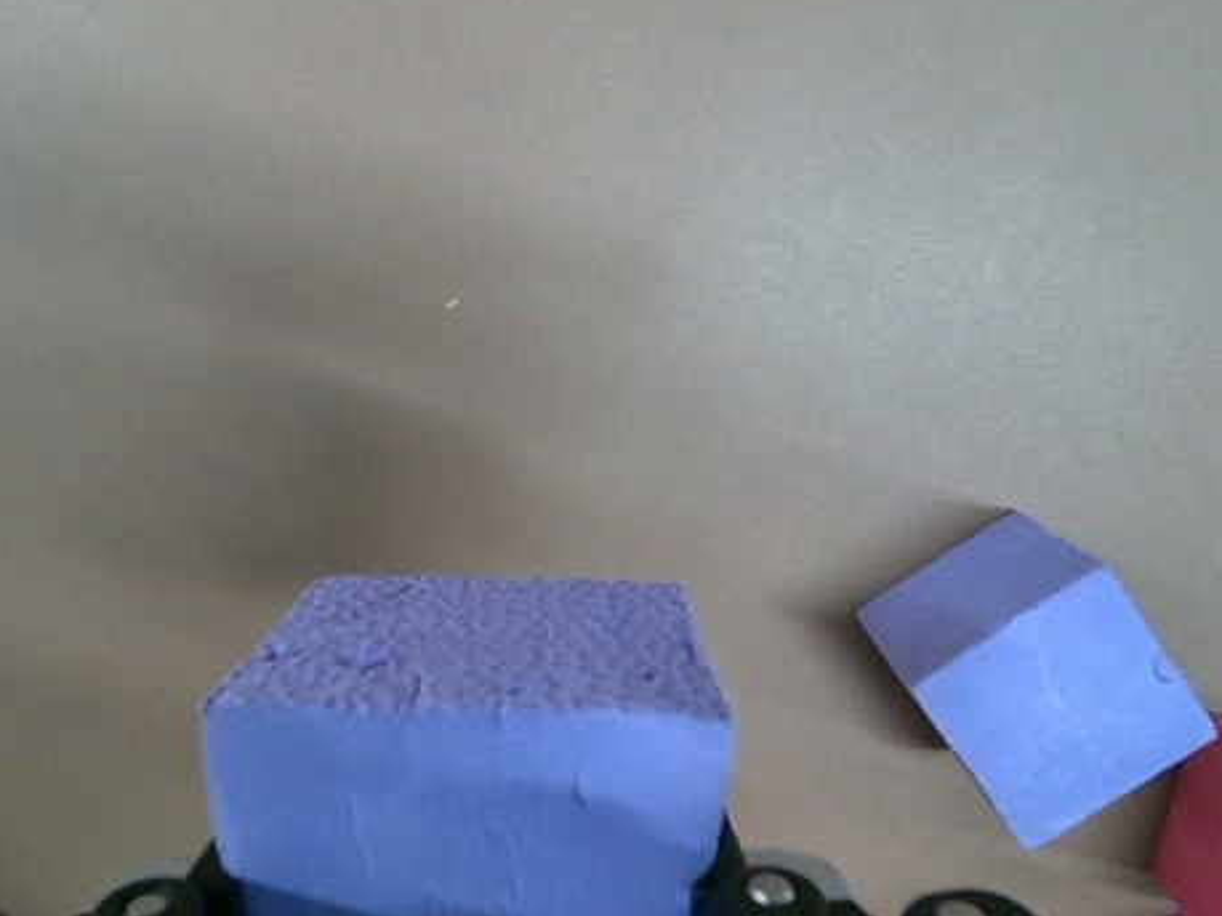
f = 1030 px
How far back from the lens is the purple block at pixel (1018, 643)?
It's 10.6 inches away.

How wide does the purple block at pixel (1018, 643) measure?
About 2.3 inches.

